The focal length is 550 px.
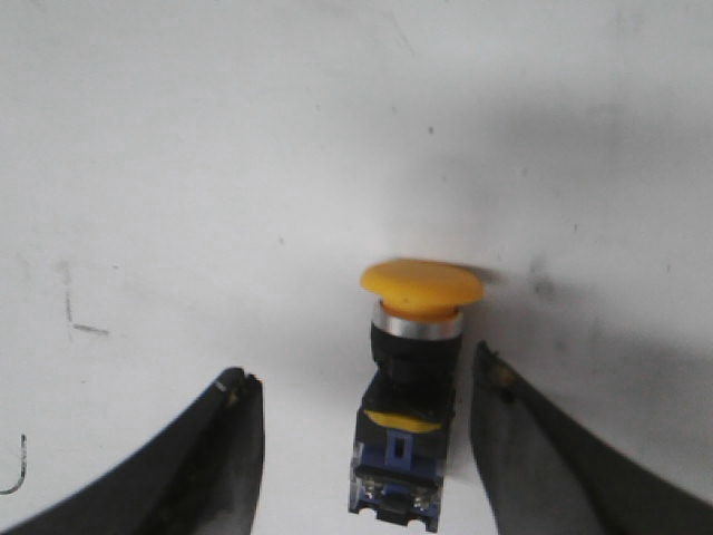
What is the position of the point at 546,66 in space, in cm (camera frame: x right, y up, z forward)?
(5.7, 5.6, 16.3)

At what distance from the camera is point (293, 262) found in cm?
19.5

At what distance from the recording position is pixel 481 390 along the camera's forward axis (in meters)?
0.11

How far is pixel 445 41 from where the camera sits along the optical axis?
168mm

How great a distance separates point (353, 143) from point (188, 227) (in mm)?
69

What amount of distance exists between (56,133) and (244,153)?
7.6cm

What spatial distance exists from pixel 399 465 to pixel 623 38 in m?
0.14

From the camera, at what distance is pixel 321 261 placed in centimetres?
19.2

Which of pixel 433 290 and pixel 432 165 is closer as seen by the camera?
pixel 433 290

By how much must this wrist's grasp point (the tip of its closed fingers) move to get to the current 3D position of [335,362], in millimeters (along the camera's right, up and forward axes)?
(-9, -7, 82)

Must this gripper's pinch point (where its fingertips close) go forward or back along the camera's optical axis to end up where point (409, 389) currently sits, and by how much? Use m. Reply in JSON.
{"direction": "forward", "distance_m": 0.042}

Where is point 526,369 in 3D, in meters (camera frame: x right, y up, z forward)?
(0.057, -0.038, 0.182)

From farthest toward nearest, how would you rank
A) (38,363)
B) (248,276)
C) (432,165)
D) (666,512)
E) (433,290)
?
(38,363)
(248,276)
(432,165)
(433,290)
(666,512)

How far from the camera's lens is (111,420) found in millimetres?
226

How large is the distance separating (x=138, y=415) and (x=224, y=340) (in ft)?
0.17

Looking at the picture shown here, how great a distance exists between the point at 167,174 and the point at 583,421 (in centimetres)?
16.7

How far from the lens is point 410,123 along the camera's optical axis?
0.577ft

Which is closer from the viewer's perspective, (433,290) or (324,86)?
(433,290)

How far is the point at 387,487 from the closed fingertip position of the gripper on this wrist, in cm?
6.1

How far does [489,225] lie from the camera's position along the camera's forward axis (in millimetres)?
176

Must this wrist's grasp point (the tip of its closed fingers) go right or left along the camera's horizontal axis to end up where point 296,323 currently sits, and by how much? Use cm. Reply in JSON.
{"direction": "left", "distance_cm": 2.3}

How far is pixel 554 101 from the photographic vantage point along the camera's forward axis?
16.5cm

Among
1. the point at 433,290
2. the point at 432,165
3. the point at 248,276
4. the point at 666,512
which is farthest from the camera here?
the point at 248,276

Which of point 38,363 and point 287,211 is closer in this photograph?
point 287,211

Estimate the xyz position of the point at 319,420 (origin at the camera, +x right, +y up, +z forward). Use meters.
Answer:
(-0.013, -0.062, 0.204)

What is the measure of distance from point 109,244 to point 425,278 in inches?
4.97

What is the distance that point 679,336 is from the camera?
16.9 cm
